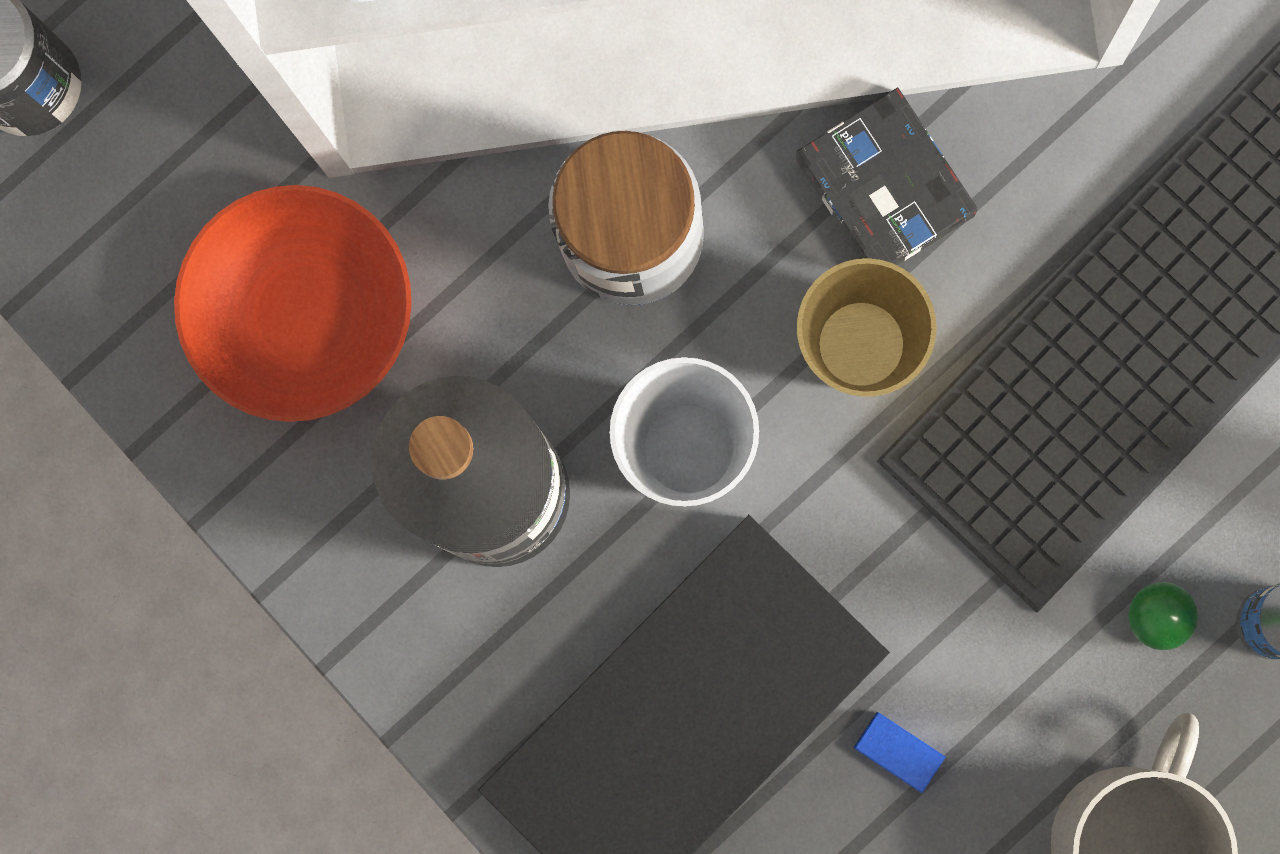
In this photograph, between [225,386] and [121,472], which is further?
[121,472]

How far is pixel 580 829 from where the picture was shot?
1605 mm

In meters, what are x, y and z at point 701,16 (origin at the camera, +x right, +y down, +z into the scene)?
(0.037, -0.248, 1.669)

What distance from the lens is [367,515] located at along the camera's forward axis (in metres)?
1.663

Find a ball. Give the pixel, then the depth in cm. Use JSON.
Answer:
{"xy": [1163, 616], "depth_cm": 160.0}

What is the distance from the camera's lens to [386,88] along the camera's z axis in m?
1.673

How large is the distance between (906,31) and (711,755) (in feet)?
1.471

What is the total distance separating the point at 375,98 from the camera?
1672 mm

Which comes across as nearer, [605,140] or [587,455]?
[605,140]

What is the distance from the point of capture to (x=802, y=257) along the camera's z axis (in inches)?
65.69

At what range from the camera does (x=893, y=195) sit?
1.640m

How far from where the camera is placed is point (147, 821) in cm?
253.4

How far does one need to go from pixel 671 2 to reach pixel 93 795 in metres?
1.173

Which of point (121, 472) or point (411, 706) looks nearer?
point (411, 706)

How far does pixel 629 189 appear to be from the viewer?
5.104 ft

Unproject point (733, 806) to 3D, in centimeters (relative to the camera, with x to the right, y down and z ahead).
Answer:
(5.4, 22.0, 160.3)

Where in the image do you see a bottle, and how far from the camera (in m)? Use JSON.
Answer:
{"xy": [470, 472], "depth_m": 1.377}

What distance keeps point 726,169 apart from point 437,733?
0.381m

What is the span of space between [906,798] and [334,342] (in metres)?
0.437
